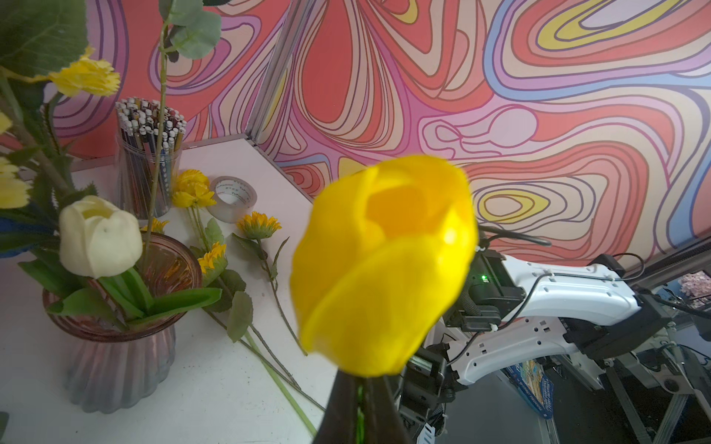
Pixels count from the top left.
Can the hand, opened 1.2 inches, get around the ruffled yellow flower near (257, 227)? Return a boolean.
False

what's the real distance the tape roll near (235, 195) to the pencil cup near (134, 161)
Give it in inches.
9.0 inches.

